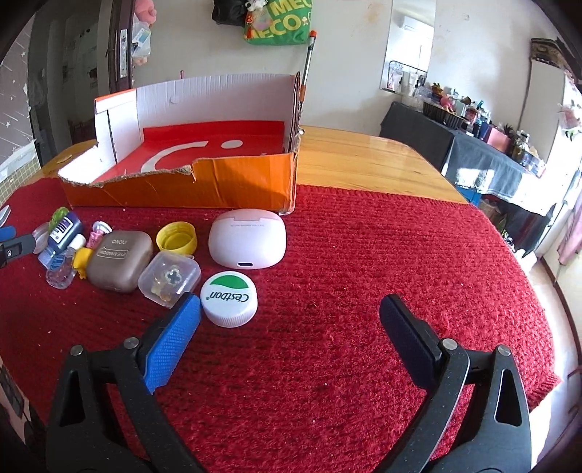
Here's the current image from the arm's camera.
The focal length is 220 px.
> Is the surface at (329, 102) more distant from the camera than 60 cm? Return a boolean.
true
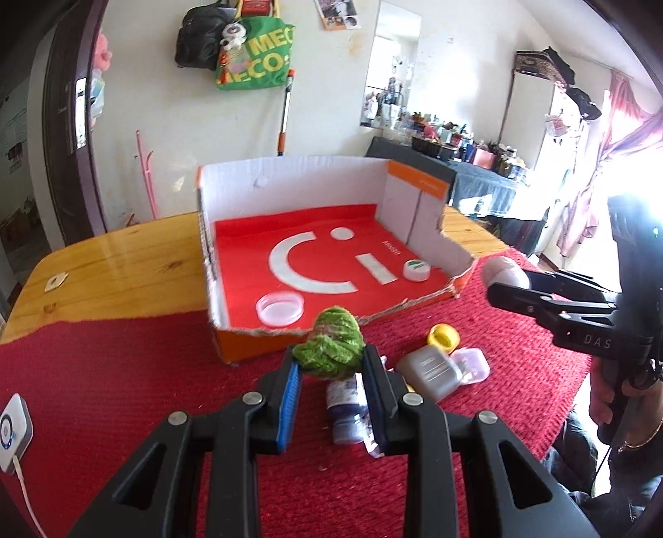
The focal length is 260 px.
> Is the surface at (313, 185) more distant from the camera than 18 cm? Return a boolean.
true
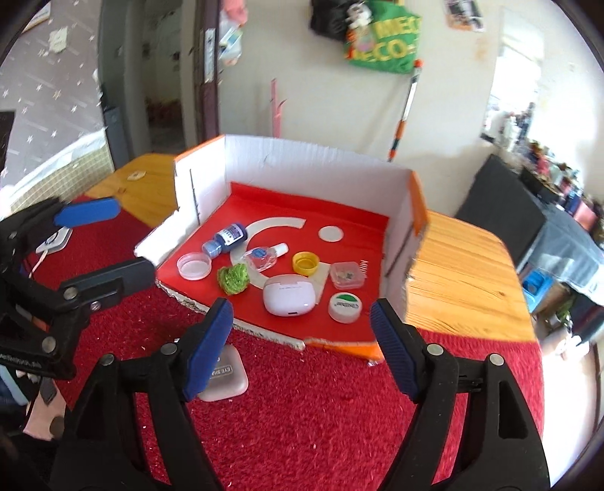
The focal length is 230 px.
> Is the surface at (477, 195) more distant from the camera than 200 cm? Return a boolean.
false
